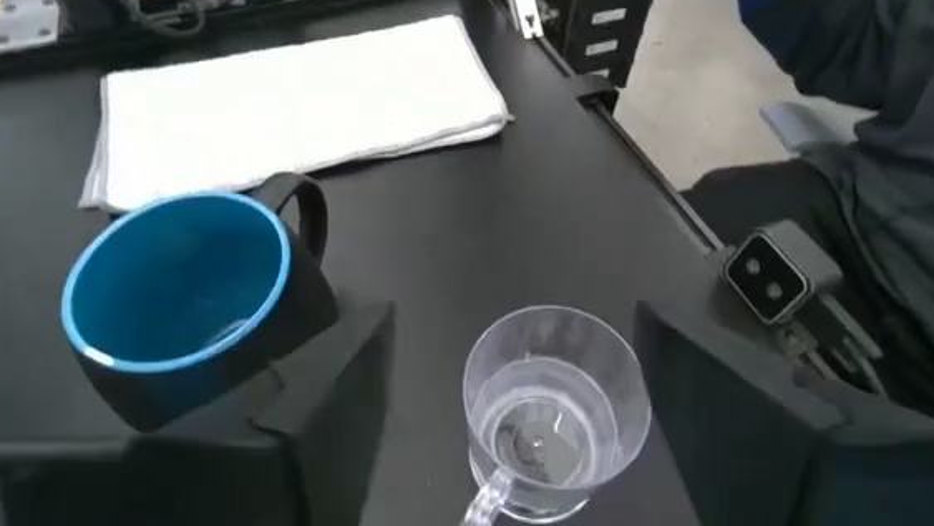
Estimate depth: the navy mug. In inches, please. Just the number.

10.0

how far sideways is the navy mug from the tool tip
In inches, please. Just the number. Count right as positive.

-5.5

